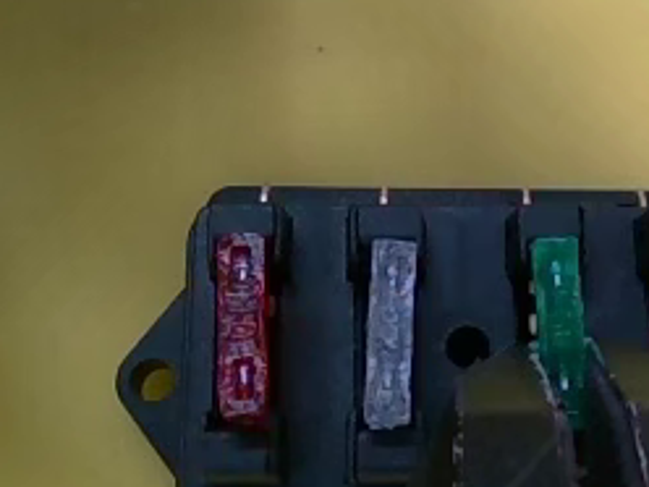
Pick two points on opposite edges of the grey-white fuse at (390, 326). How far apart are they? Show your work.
Physical span ≈ 2.2 cm
Edge pixels: (387, 431), (393, 240)
Span in pixels = √((393 − 387)² + (431 − 240)²) = 191 px
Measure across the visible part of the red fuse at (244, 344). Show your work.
Physical span ≈ 2.2 cm
Edge pixels: (244, 234), (244, 428)
Span in pixels = 428 − 234 = 194 px
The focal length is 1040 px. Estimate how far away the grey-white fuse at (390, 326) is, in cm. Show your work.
Distance = focal length × physical span ÷ span in pixels = 1040 × 2.2 ÷ 191 = 12.0 cm
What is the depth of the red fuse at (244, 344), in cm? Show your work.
Distance = focal length × physical span ÷ span in pixels = 1040 × 2.2 ÷ 194 = 11.8 cm
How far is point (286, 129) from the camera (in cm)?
14.3
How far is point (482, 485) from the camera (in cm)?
7.0
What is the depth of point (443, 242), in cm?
12.7
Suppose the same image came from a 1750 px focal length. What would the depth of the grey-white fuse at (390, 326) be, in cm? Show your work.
Distance = focal length × physical span ÷ span in pixels = 1750 × 2.2 ÷ 191 = 20.2 cm
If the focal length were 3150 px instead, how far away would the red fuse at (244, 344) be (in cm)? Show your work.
Distance = focal length × physical span ÷ span in pixels = 3150 × 2.2 ÷ 194 = 35.7 cm
